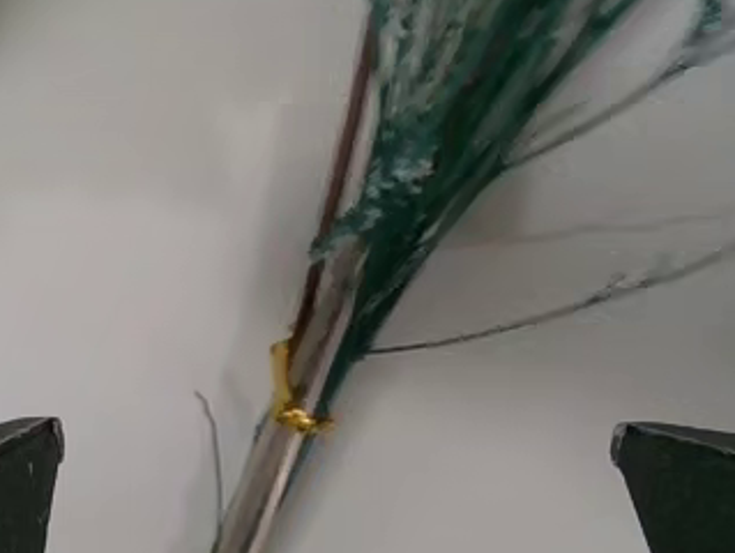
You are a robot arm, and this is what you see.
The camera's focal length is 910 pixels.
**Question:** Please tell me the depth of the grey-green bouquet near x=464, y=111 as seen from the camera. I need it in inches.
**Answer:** Somewhere near 5.0 in.

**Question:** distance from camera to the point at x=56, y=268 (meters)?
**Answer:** Depth: 0.151 m.

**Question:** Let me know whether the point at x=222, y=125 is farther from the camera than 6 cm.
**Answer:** yes

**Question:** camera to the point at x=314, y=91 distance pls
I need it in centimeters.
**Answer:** Maybe 14.0 cm.

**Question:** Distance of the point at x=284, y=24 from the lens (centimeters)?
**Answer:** Depth: 13.9 cm.

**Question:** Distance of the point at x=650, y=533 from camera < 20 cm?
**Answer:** yes

